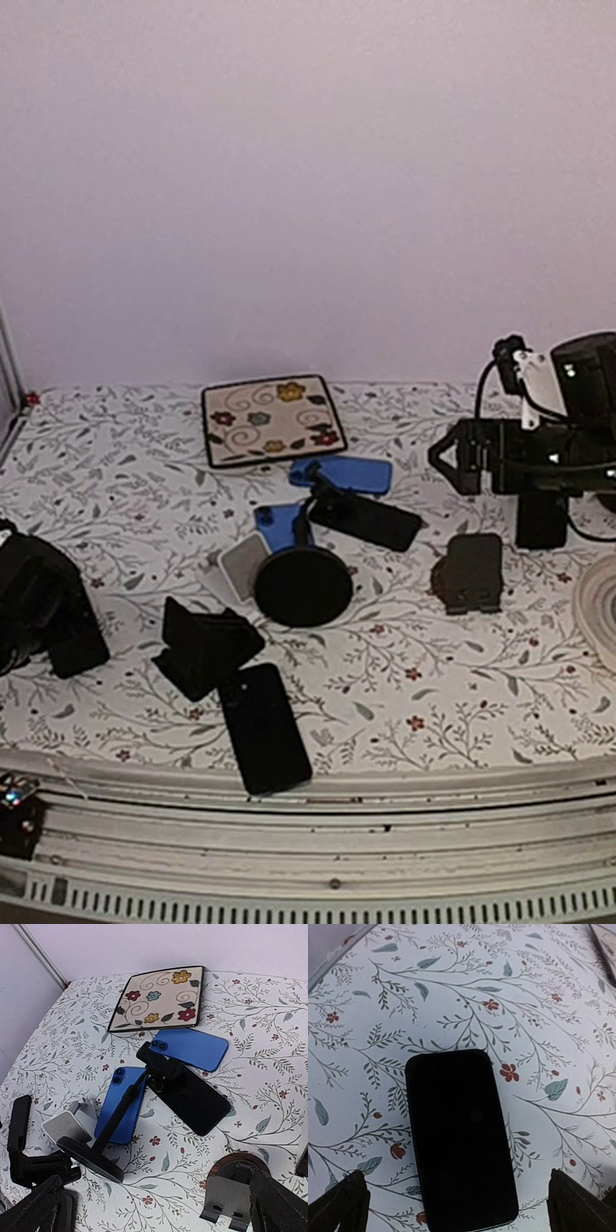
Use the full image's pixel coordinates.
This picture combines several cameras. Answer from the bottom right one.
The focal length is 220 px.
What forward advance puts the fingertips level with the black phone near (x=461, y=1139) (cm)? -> 6.1 cm forward.
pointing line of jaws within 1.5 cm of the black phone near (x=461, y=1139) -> nope
